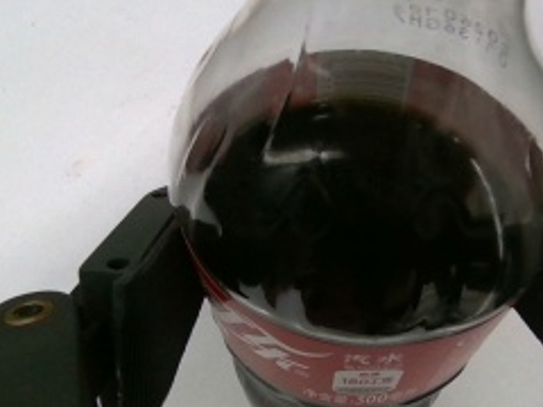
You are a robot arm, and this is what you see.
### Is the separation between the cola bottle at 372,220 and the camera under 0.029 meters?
No.

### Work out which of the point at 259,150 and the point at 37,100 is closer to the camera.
The point at 259,150.

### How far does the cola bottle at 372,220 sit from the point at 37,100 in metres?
About 0.257 meters.

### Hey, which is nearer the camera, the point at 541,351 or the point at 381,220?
The point at 381,220.

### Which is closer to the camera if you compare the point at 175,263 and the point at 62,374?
The point at 62,374.

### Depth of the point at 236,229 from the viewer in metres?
About 0.073 meters.

